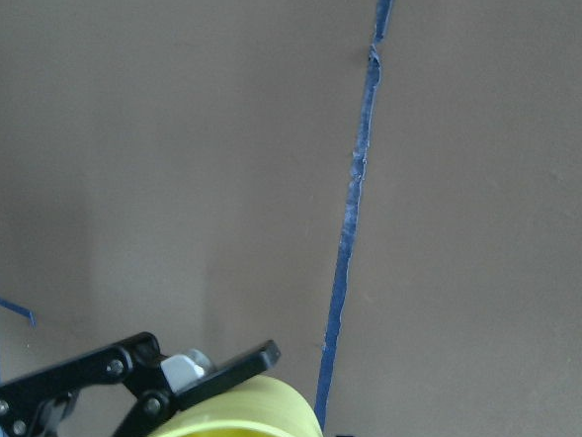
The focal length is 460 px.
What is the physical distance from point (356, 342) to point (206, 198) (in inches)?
6.09

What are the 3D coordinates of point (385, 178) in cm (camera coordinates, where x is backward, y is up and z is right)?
(-28.9, 2.5, 6.0)

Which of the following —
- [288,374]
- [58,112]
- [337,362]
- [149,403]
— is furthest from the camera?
[58,112]

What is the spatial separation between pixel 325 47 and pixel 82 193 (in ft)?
0.84

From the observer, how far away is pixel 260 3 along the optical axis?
0.30 metres

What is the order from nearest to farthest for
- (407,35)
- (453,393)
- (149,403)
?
1. (149,403)
2. (407,35)
3. (453,393)

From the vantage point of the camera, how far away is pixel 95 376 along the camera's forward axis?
0.17 meters

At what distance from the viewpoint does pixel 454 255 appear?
282 millimetres

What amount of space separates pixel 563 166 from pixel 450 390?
0.16 m

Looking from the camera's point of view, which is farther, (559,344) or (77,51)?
(77,51)

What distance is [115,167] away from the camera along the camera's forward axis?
1.262 ft

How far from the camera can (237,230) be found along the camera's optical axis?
0.35 metres

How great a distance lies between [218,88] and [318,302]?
16.9 centimetres

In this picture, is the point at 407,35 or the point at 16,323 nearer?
the point at 407,35

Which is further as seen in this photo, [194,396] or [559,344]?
[559,344]

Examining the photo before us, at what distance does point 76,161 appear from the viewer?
1.322 feet

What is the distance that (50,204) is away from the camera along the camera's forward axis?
0.43 m

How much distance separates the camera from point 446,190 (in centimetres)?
27.5

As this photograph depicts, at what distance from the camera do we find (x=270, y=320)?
353 millimetres

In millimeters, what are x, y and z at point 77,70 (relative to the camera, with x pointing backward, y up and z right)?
(-377, 123, -178)

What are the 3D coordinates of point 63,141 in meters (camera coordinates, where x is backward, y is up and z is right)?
(-0.403, 0.068, -0.203)

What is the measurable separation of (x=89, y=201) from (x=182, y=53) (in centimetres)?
16.5

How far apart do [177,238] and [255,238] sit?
74 millimetres
